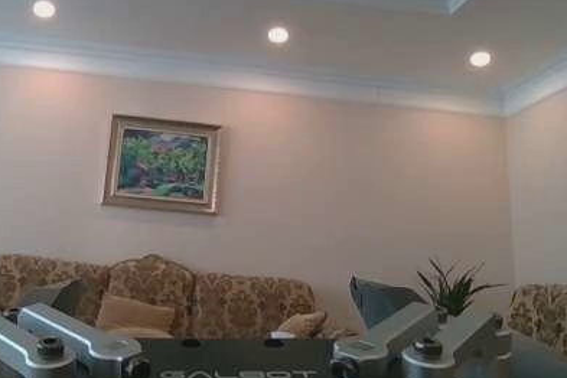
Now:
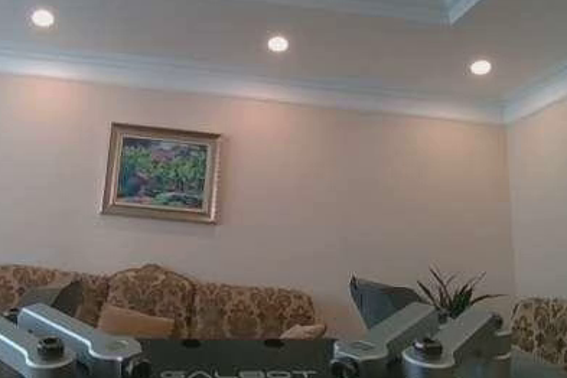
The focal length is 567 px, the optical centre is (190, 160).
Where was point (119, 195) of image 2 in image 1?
[119, 186]
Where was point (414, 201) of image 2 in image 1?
[414, 192]
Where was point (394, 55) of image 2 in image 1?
[394, 46]
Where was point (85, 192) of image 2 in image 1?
[86, 183]
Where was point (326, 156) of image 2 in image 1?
[326, 148]
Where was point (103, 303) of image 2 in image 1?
[104, 292]
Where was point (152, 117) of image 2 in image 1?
[152, 109]
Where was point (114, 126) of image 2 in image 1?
[115, 117]
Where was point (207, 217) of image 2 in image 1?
[207, 207]
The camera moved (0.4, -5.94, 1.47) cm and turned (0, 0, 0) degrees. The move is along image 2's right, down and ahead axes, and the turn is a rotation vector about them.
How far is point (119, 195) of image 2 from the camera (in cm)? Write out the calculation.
Match in image 1: (119, 186)
Lens distortion: small
With the camera's turn undone = (119, 186) rotated by (0, 0, 0) degrees = (119, 186)
Parallax in y = 186 - 195 = -9 px, too small to triangulate
Depth by eye ≈ 390.0 cm
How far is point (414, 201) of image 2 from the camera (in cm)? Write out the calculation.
Match in image 1: (414, 192)
Lens distortion: small
With the camera's turn undone = (414, 192) rotated by (0, 0, 0) degrees = (414, 192)
Parallax in y = 192 - 201 = -9 px, too small to triangulate
Depth by eye ≈ 410.1 cm
